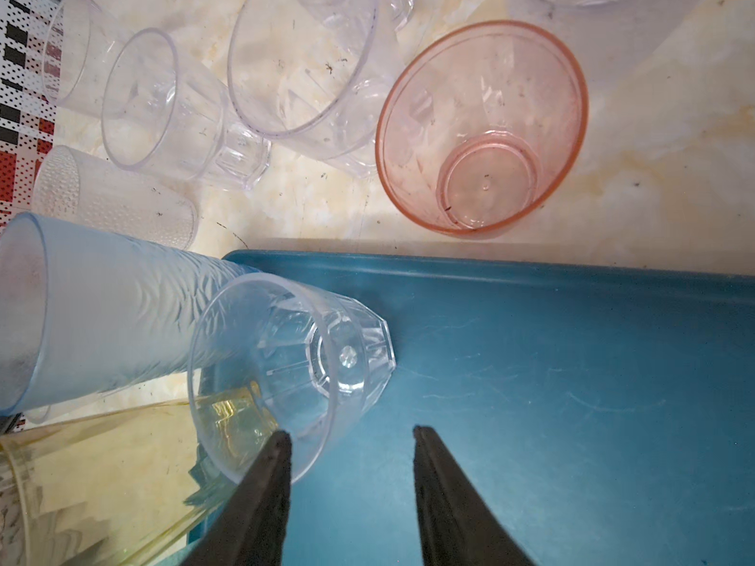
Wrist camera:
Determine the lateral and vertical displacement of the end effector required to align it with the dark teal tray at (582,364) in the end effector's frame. To center the dark teal tray at (582,364) on the tool axis, the gripper moves 11.5cm right and 2.1cm down.
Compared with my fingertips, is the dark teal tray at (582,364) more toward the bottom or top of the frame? The dark teal tray at (582,364) is closer to the top edge than the fingertips.
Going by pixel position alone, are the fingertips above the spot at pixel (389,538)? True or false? True.
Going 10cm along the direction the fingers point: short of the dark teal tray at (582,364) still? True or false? false
